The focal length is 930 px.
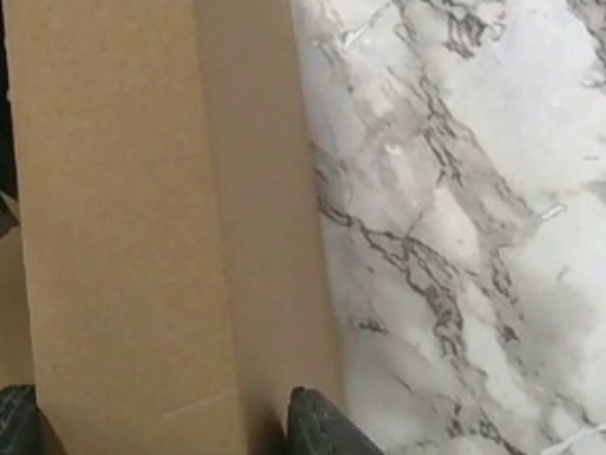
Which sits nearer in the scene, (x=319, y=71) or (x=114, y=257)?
(x=114, y=257)

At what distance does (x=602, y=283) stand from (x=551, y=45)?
0.214 ft

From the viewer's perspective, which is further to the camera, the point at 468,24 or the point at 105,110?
the point at 468,24

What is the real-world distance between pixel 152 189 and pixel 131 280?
1.3 cm

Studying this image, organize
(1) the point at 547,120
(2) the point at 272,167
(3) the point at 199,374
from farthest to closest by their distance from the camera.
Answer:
(1) the point at 547,120 > (2) the point at 272,167 > (3) the point at 199,374

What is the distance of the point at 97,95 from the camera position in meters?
0.127

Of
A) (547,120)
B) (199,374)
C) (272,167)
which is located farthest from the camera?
(547,120)

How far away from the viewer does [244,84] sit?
0.158 m

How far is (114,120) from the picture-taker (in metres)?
0.126

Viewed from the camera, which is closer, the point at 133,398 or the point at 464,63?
the point at 133,398

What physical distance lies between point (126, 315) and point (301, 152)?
5.03 inches

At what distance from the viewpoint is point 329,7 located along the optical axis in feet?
0.904

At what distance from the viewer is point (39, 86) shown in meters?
0.129

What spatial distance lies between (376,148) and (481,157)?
0.094 ft

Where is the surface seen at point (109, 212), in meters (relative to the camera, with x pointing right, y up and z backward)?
(-0.026, 0.002, -0.124)

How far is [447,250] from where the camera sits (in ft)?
0.852

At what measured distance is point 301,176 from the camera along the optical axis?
9.26 inches

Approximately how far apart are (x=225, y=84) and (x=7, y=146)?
6.8 centimetres

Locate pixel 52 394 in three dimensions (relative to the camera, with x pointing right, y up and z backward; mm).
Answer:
(-34, -23, -122)

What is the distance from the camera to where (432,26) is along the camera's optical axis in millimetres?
269

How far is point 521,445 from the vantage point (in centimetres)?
24.9

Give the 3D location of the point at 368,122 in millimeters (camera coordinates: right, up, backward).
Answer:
(18, 29, -269)

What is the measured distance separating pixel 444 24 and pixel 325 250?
0.234ft
